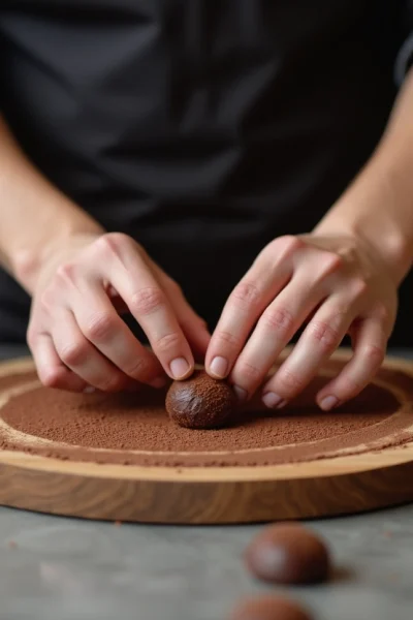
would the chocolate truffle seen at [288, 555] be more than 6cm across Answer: No.
